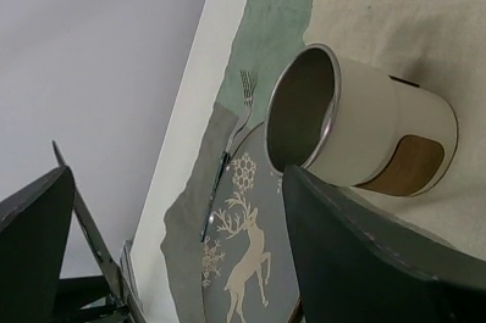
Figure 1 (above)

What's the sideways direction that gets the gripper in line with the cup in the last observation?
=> right
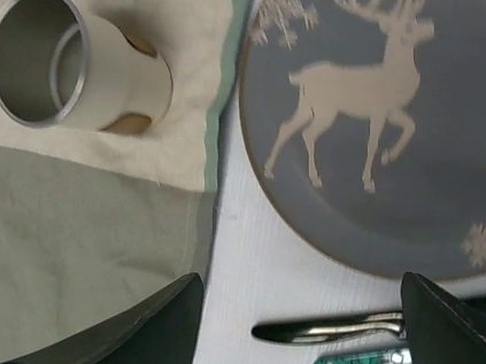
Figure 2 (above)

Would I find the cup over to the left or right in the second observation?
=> left
